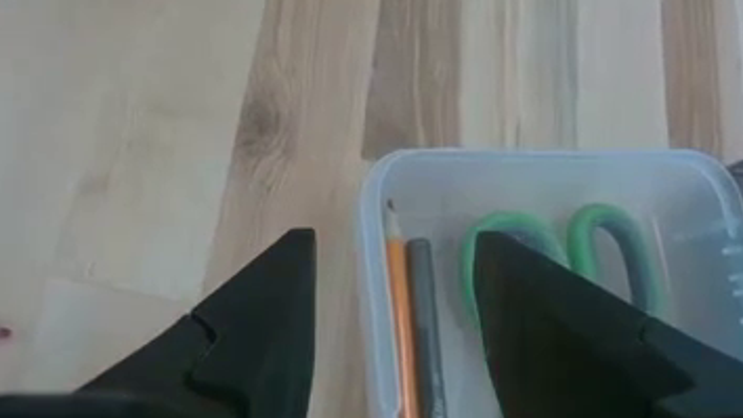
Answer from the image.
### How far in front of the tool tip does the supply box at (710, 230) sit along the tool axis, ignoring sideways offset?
0.11 m

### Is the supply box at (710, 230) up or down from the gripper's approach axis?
Down

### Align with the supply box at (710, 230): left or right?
Right

